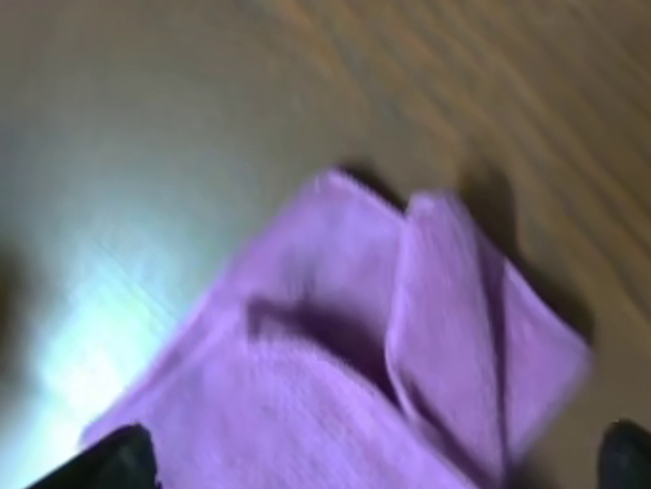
The estimated depth of the surface at (476, 293) from the camera is 0.25m.
From where the picture was taken, the surface at (396, 77) is about 0.26m away.
The distance from the surface at (518, 123) to the surface at (441, 138) is 0.03m.
The range from the camera to the surface at (441, 138) is 0.25m.
The picture puts the surface at (352, 350) at a depth of 0.26m.
The surface at (518, 123) has a depth from the camera of 0.25m.
The camera's distance to the surface at (184, 457) comes out to 0.28m.
As far as I can tell, the surface at (384, 457) is 0.26m from the camera.
